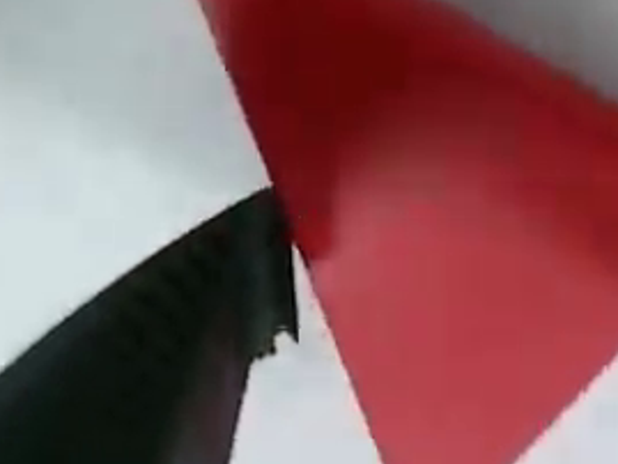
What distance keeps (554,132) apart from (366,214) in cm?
2.5

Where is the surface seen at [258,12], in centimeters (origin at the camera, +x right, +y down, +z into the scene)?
(-0.6, -2.5, 11.5)

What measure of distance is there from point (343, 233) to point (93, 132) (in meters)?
0.034

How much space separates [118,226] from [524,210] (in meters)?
0.055

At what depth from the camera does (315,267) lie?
0.134 meters

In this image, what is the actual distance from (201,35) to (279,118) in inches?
0.53

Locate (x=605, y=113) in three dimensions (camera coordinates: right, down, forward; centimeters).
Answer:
(3.5, -1.4, 12.1)

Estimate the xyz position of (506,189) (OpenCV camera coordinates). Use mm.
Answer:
(23, -5, 123)

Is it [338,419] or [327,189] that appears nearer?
[327,189]

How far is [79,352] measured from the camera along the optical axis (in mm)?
106

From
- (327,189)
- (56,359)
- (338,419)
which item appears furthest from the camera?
(338,419)

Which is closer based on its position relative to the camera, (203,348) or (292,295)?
(203,348)

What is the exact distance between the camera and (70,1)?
0.394ft

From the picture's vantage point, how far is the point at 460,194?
0.410 ft

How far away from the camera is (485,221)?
12.6cm

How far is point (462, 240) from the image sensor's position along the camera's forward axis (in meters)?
0.128

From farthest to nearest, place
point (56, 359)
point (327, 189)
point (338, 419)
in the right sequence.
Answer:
point (338, 419)
point (327, 189)
point (56, 359)

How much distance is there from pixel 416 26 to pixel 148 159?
0.040m

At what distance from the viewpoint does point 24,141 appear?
5.35 inches

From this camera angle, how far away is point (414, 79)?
0.118 metres

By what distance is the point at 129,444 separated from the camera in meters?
0.096

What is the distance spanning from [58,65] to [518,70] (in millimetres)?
55

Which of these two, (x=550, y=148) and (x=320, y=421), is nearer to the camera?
(x=550, y=148)
